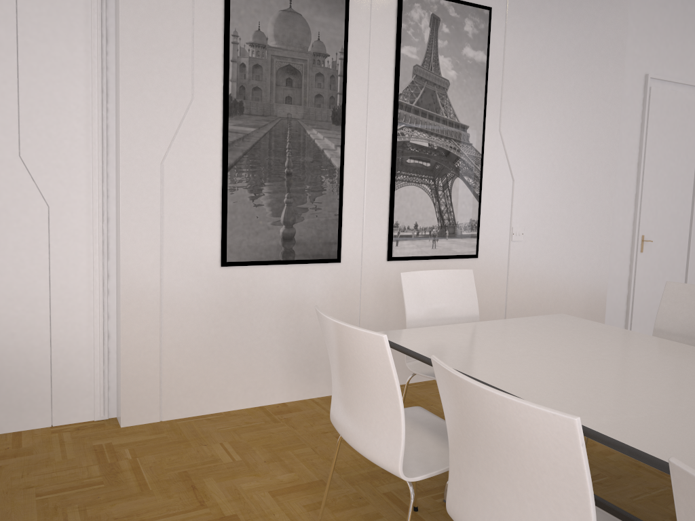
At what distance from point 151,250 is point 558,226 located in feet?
10.3

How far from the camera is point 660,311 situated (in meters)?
3.14

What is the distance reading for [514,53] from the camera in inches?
173

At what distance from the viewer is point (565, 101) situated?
4.69m

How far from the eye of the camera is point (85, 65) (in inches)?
126

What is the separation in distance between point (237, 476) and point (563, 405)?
1.63 metres

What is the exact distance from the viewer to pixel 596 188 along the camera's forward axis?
16.3 feet

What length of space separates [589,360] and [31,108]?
9.55ft

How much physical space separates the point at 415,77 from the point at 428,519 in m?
2.70

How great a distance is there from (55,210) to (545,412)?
111 inches

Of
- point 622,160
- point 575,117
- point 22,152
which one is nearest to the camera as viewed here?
point 22,152

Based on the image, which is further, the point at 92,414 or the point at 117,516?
the point at 92,414

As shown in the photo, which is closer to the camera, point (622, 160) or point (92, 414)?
point (92, 414)

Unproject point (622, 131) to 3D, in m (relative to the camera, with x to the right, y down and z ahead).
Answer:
(2.41, -1.02, 5.28)

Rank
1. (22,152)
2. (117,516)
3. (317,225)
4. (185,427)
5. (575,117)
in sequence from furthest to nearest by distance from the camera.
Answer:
(575,117), (317,225), (185,427), (22,152), (117,516)

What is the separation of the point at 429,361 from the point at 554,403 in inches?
22.0

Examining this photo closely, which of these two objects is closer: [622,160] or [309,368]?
[309,368]

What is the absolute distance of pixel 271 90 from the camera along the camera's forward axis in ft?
11.5

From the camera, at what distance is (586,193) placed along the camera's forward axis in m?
4.91

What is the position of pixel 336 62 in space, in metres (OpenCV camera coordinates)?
(-0.07, -1.14, 3.70)

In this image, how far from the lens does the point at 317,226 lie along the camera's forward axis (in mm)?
3749

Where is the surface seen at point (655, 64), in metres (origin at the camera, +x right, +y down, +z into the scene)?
(2.77, -1.65, 5.41)

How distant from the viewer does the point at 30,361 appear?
3215 mm
